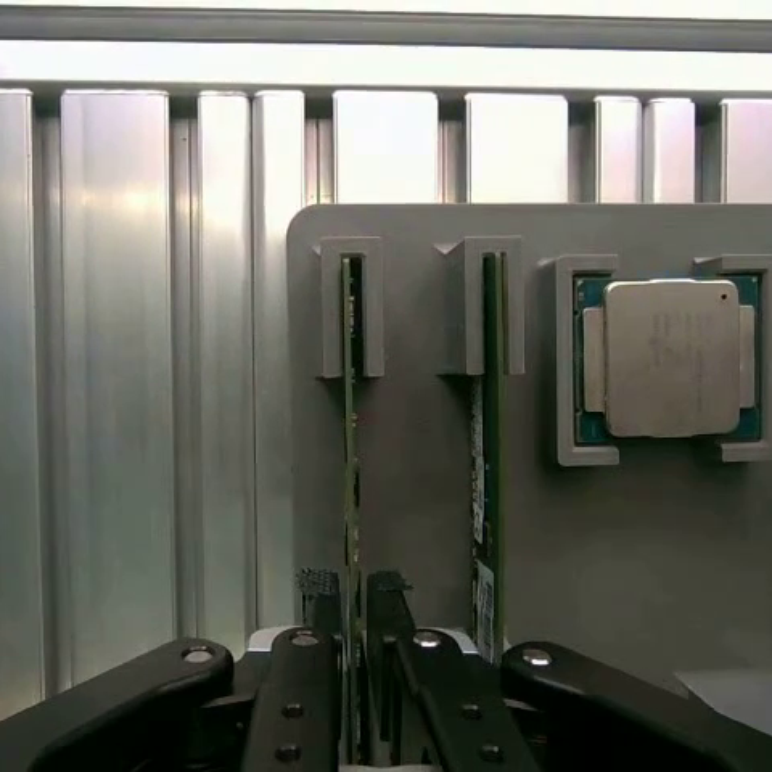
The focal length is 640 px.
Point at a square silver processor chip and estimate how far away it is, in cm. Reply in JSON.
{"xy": [669, 328], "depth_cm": 17.2}
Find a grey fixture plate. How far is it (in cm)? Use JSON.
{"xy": [661, 562], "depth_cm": 18.8}
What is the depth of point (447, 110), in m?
0.194
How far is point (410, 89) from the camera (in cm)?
19.0
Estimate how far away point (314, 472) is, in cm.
18.4
